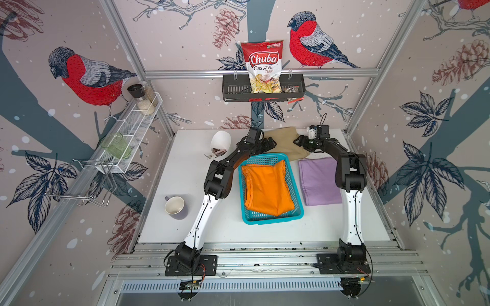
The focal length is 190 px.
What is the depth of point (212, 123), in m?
1.236
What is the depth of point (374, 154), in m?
1.025
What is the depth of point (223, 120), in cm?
122.5
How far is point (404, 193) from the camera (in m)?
0.833
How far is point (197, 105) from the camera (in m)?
1.139
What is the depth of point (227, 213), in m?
0.904
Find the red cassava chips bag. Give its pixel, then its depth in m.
(264, 74), 0.854 m
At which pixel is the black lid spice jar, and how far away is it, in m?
(145, 107), 0.844 m
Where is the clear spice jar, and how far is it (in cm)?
(150, 93), 87.1 cm
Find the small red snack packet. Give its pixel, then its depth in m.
(299, 99), 0.918 m
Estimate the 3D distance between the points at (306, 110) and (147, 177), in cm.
101.7
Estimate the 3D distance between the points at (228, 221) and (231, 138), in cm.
41.1
